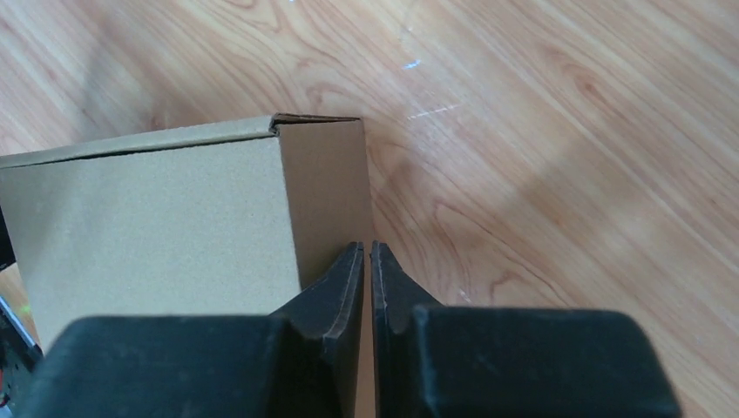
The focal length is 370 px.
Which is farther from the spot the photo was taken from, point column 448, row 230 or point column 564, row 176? point column 448, row 230
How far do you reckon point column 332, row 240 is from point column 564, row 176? 8.7 centimeters
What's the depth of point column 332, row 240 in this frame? 14.0 centimeters
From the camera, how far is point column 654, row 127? 12.0 centimeters
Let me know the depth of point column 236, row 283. 13.4 centimeters
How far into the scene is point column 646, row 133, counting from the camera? 12.1 centimeters
